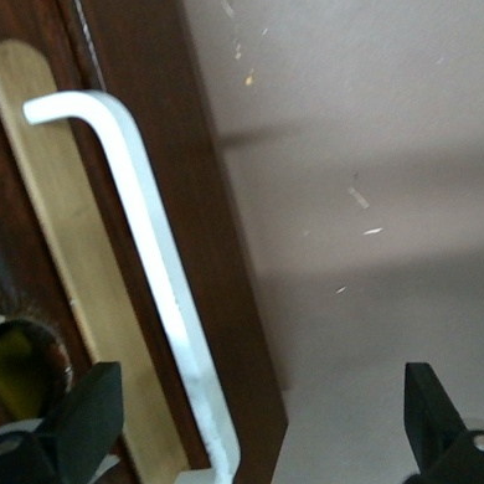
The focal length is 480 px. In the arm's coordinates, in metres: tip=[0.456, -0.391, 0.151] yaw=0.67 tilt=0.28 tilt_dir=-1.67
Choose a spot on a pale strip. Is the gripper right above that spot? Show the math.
Pale strip: at (62, 263)
Spot straight below the gripper: (325, 220)
Gap right in the image: about -0.067 m
Gap up in the image: about 0.040 m, ignoring height (the point only appears below the landing spot because of the viewpoint)
Image right, in the arm's axes = (cos(yaw), sin(yaw)) = (cos(0.67), sin(0.67)) = (0.784, 0.621)
Image up, in the arm's axes = (-sin(yaw), cos(yaw)) = (-0.621, 0.784)
Move = gap right * image right + gap up * image up = -0.067 * (0.784, 0.621) + 0.040 * (-0.621, 0.784) = (-0.077, -0.010) m
Goal = tip + move = (0.456, -0.391) + (-0.077, -0.010) = (0.379, -0.401) m
Length of the move = sqrt((-0.077)^2 + (-0.010)^2) = 0.078 m
Lined up (within 0.02 m)? 0.078 >= 0.02, so no
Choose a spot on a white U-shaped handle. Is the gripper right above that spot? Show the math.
White U-shaped handle: at (147, 263)
Spot straight below the gripper: (325, 220)
Gap right in the image: about -0.041 m
Gap up in the image: about 0.037 m, ignoring height (the point only appears below the landing spot because of the viewpoint)
Image right, in the arm's axes = (cos(yaw), sin(yaw)) = (cos(0.67), sin(0.67)) = (0.784, 0.621)
Image up, in the arm's axes = (-sin(yaw), cos(yaw)) = (-0.621, 0.784)
Move = gap right * image right + gap up * image up = -0.041 * (0.784, 0.621) + 0.037 * (-0.621, 0.784) = (-0.055, 0.004) m
Goal = tip + move = (0.456, -0.391) + (-0.055, 0.004) = (0.401, -0.387) m
Length of the move = sqrt((-0.055)^2 + 0.004^2) = 0.055 m
Lined up (within 0.02 m)? 0.055 >= 0.02, so no
